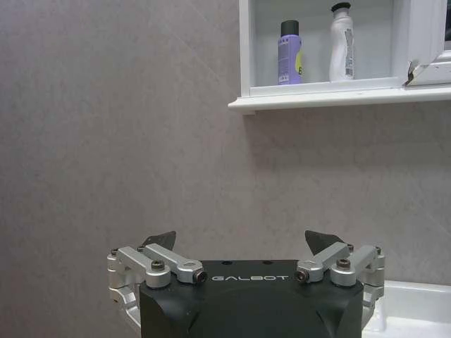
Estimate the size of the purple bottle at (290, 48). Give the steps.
Actual span ≈ 9.9 cm
Edges: (290, 20), (290, 84)
Span in the image = 84 - 20 = 64 px
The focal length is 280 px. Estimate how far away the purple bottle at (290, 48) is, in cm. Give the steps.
Depth = focal length × actual span / span in the image = 280 × 9.9 / 64 = 43.3 cm
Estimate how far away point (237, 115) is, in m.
0.577
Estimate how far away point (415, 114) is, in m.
0.537
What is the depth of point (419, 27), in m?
0.368
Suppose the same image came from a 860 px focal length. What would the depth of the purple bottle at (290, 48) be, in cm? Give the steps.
Depth = focal length × actual span / span in the image = 860 × 9.9 / 64 = 133.0 cm
